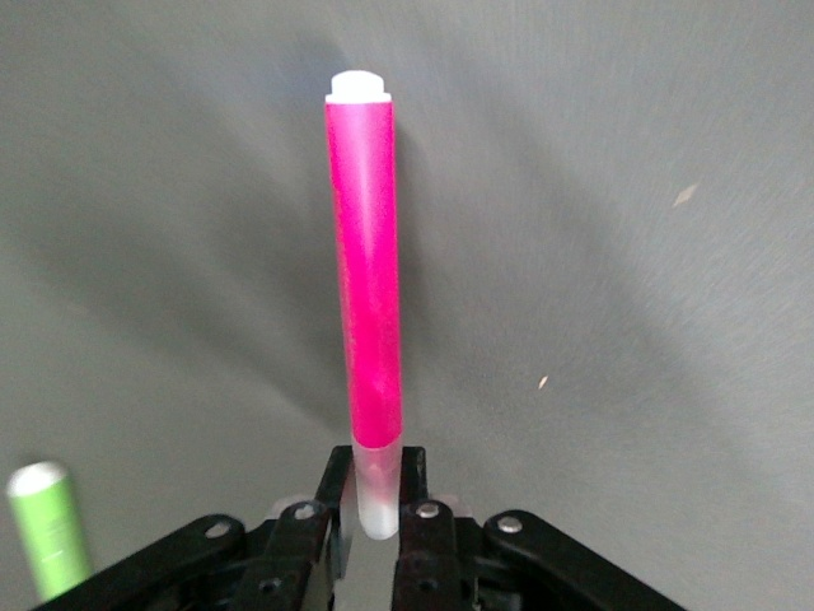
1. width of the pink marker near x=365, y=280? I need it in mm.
14
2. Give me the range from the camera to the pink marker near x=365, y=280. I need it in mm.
116
